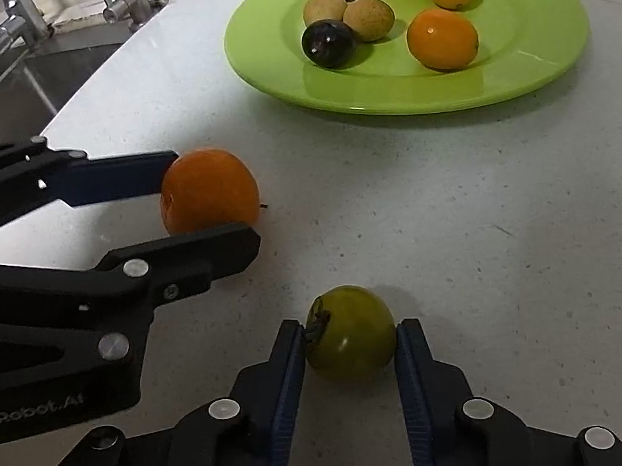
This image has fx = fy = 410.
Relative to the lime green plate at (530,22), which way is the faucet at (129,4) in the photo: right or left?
Left.
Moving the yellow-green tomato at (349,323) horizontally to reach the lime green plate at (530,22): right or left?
Right.
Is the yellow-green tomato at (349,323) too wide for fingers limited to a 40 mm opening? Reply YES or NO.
NO.
